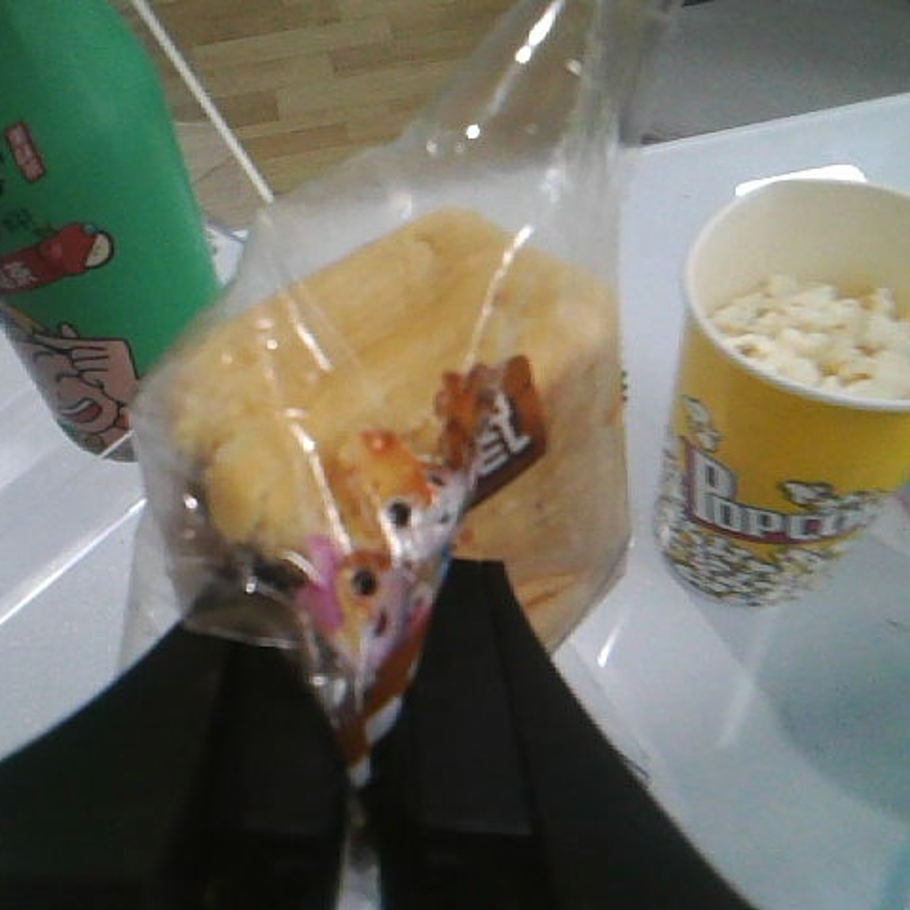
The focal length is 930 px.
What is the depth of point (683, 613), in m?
0.46
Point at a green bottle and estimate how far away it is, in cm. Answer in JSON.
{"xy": [35, 133], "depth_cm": 20.9}
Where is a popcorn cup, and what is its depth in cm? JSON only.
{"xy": [780, 465], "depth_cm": 35.5}
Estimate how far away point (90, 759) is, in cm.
7.4
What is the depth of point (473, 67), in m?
0.16
